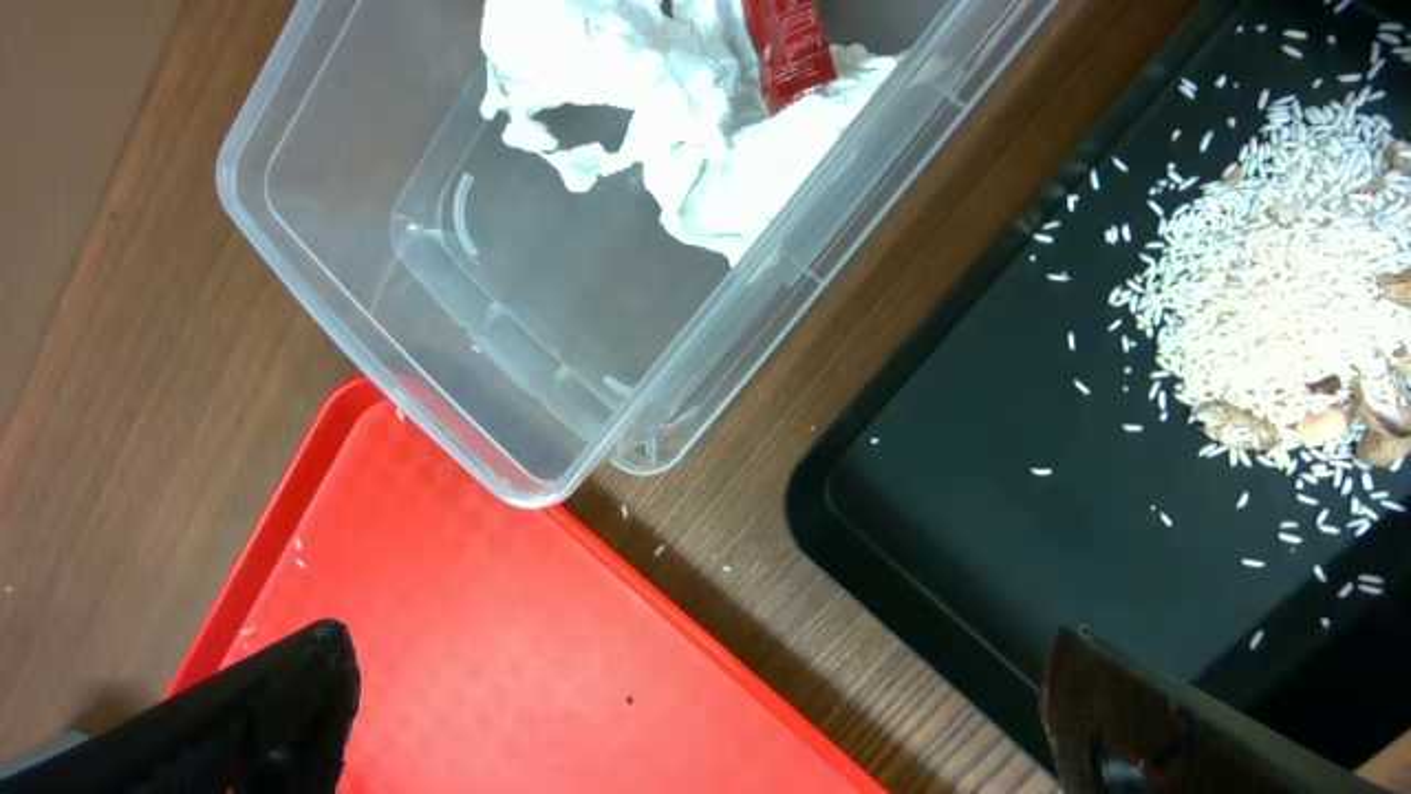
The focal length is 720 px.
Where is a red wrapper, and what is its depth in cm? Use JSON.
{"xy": [805, 58], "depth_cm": 25.3}
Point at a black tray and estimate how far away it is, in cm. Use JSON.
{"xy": [986, 552], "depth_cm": 27.9}
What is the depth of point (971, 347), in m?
0.276
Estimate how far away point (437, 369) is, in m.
0.259
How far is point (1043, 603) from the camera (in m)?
0.274
